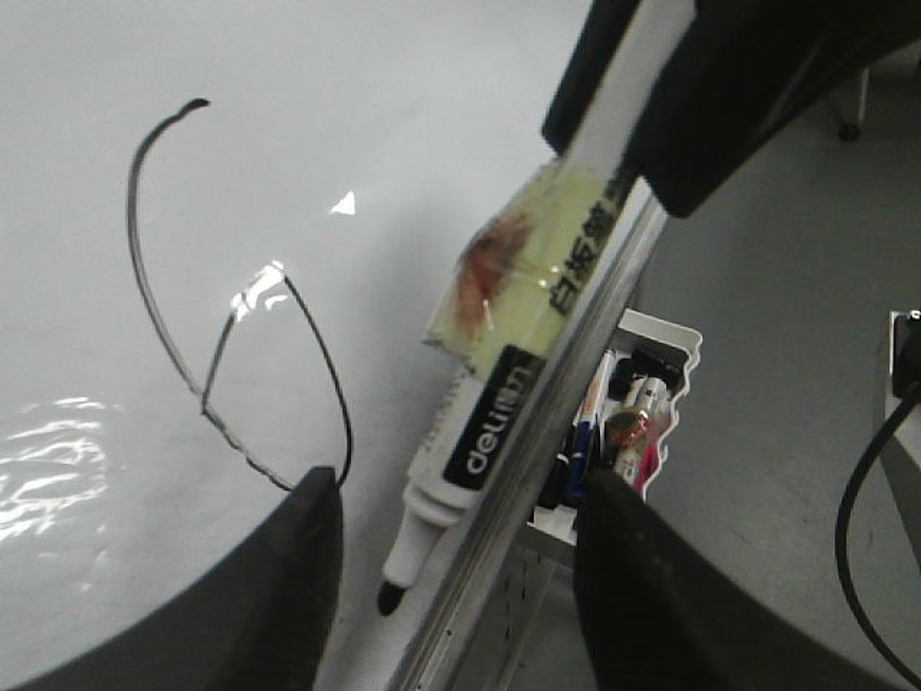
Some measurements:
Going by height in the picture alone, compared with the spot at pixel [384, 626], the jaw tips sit higher.
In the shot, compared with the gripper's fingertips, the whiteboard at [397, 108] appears higher.
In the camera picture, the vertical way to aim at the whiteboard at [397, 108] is up.
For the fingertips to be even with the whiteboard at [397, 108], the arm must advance 19 cm.
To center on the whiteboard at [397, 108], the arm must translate left.
